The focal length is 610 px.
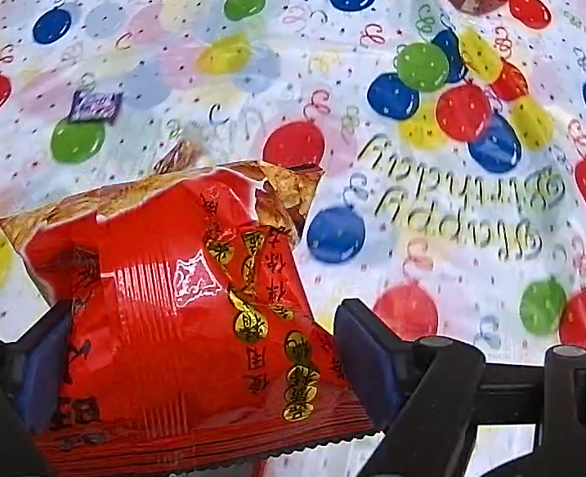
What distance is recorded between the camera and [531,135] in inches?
17.22

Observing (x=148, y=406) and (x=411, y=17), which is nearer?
(x=148, y=406)

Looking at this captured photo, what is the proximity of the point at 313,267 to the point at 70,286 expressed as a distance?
0.282 meters

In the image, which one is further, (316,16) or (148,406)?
(316,16)

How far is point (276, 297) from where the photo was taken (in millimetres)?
131

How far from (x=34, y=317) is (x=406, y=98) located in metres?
0.317

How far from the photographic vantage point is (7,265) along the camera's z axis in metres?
0.401

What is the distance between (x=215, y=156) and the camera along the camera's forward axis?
1.441 feet

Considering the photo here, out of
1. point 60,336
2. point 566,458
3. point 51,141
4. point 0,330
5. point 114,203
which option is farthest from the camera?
point 51,141

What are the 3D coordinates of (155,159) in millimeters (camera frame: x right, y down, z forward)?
(-101, -57, 439)

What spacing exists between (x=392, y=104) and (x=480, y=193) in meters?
0.097

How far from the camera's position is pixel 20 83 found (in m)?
0.471

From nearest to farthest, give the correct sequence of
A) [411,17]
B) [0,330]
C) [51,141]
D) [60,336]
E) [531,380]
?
[531,380]
[60,336]
[0,330]
[51,141]
[411,17]

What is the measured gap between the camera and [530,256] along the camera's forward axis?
1.325ft

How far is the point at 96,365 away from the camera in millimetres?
115

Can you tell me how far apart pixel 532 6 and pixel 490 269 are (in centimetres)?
26.7

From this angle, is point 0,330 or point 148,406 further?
point 0,330

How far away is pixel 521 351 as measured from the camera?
1.227 ft

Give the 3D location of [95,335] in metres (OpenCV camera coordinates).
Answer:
(-0.039, 0.020, 0.117)

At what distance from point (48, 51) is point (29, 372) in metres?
0.463

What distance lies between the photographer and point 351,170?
0.434m

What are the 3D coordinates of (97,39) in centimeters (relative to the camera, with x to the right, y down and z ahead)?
(-16.8, -17.2, 49.2)

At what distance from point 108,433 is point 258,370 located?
0.033m
